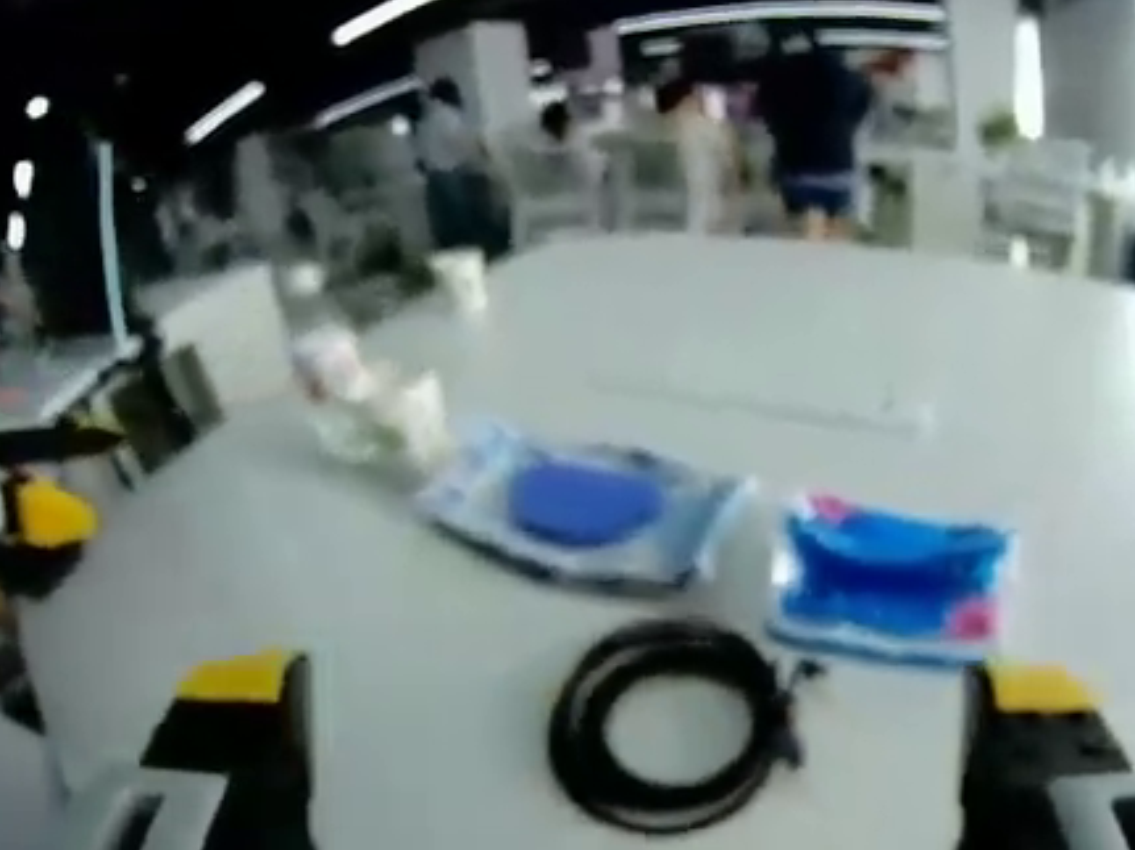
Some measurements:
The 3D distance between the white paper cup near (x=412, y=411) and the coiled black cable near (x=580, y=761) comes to 11.0 inches.
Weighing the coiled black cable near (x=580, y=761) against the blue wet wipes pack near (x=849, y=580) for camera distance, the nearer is the coiled black cable.
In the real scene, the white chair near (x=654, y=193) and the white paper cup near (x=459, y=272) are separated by 82.6 inches, point to point.
